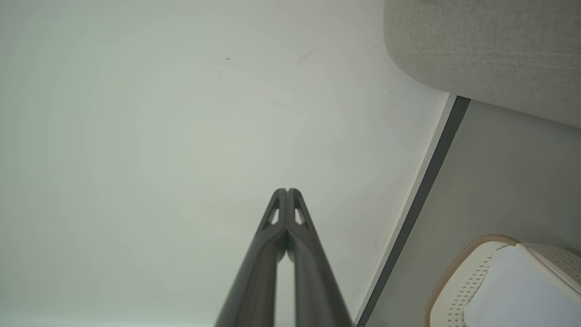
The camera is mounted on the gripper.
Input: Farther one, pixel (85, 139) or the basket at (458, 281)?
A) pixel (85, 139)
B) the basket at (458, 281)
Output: A
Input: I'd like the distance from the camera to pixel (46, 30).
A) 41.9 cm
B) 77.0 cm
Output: A
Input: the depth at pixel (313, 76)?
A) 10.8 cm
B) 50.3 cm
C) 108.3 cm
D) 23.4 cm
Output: B
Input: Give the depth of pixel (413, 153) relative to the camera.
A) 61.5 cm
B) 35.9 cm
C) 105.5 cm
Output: A
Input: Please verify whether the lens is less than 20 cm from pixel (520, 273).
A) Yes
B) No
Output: B
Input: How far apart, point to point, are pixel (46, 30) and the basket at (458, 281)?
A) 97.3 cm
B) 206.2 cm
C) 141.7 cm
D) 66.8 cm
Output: A
